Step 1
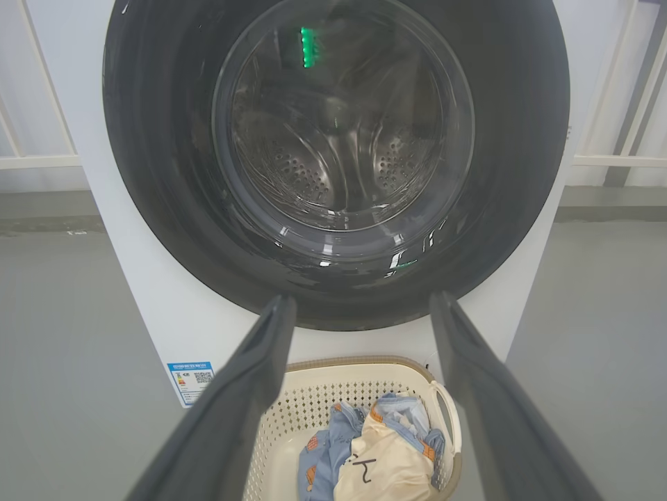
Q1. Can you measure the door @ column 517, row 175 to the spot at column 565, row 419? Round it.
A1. 46cm.

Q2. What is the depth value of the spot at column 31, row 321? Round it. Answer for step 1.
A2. 84cm.

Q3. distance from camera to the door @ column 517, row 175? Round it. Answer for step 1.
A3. 37cm.

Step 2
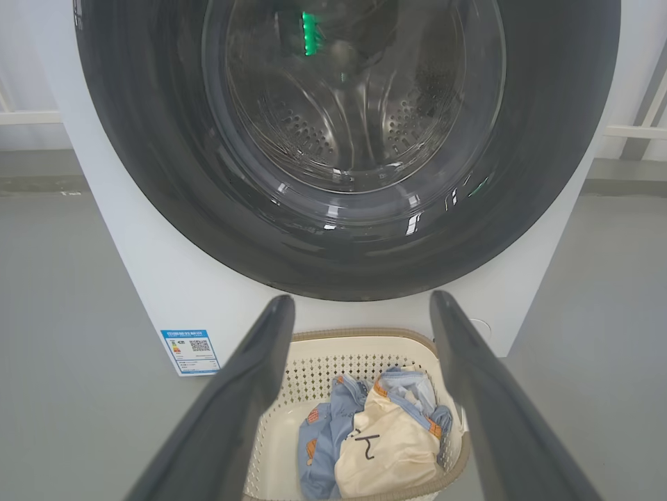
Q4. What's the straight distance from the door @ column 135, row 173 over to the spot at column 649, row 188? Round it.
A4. 156cm.

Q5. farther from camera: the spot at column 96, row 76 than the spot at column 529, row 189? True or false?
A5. False.

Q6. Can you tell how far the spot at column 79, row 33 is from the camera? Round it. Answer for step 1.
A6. 33cm.

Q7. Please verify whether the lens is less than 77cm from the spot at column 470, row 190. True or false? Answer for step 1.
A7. True.

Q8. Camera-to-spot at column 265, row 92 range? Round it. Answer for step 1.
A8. 38cm.

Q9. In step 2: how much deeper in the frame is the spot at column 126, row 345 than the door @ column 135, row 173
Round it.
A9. 31cm.

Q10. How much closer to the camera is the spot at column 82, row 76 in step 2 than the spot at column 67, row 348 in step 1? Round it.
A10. 44cm.

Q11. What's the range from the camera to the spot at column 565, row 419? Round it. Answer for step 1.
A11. 55cm.

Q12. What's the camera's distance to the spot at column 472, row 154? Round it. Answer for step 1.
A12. 38cm.

